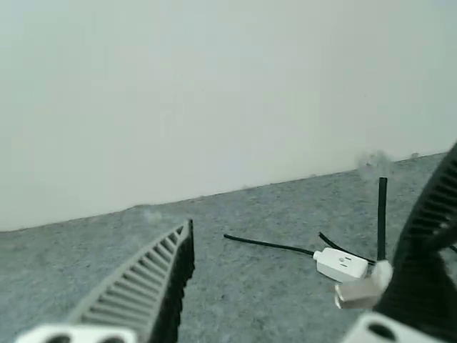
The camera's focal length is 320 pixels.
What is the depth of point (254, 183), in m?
0.569
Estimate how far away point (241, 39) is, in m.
0.462
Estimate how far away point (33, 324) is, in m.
0.359
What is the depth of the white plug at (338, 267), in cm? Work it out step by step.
Actual size: about 3.3 cm
Opposite edges: (334, 279), (344, 251)
Size in pixels = sqrt((344 - 334)^2 + (279 - 251)^2) = 30 px
Depth = focal length * actual size / size in pixels = 320 * 3.3 / 30 = 35.2 cm
